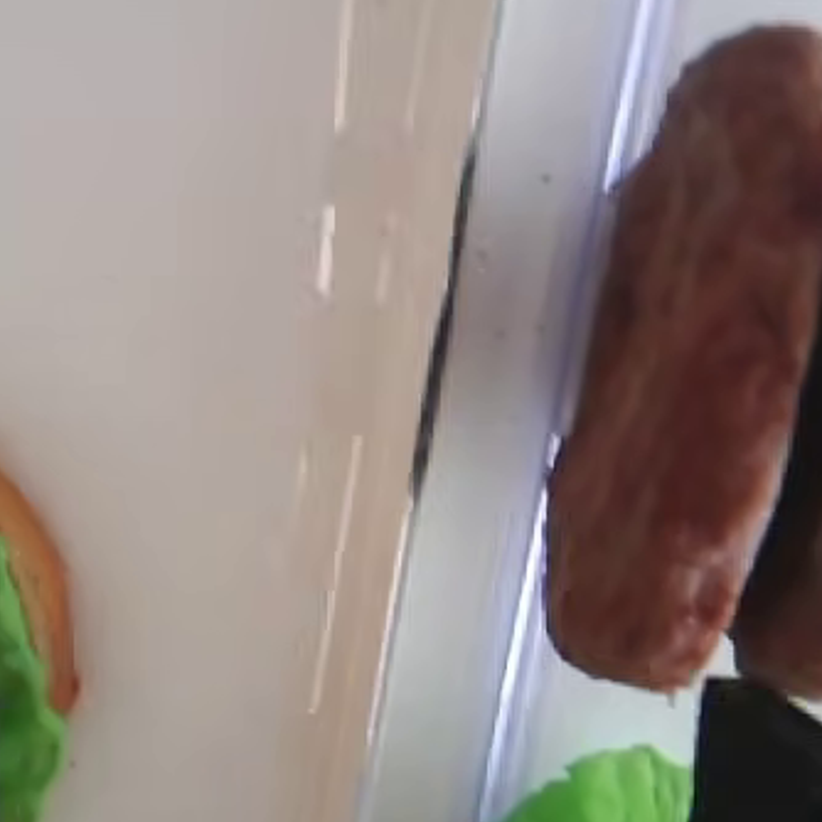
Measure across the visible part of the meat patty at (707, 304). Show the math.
Physical size ≈ 8.2 cm
Edge pixels: (618, 681), (773, 27)
Size in pixels = √((773 - 618)² + (681 - 27)²) = 672 px
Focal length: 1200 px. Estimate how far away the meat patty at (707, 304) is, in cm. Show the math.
Distance = focal length × physical size / size in pixels = 1200 × 8.2 / 672 = 14.6 cm
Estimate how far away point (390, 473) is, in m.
0.229
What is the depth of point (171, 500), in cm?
23.5
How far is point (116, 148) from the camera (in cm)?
21.8
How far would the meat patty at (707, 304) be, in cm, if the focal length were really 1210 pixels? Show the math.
Distance = focal length × physical size / size in pixels = 1210 × 8.2 / 672 = 14.8 cm
